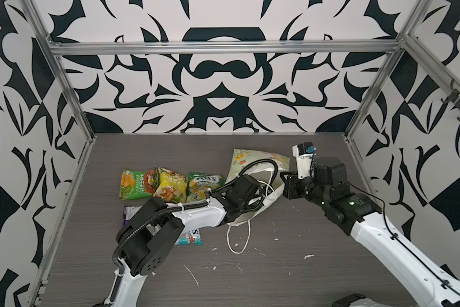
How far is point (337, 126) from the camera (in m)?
1.247
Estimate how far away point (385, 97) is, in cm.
105.1
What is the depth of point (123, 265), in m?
0.541
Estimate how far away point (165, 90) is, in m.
1.106
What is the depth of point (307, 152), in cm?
69.7
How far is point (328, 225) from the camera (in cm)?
59.3
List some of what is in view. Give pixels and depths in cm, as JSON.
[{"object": "green red snack bag", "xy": [134, 184], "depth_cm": 102.1}]
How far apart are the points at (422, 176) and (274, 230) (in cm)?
49.3
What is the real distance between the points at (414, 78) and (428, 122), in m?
0.157
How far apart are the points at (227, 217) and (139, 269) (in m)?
0.265
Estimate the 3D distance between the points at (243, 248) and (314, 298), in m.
0.248
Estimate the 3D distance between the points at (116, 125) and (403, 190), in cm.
116.5
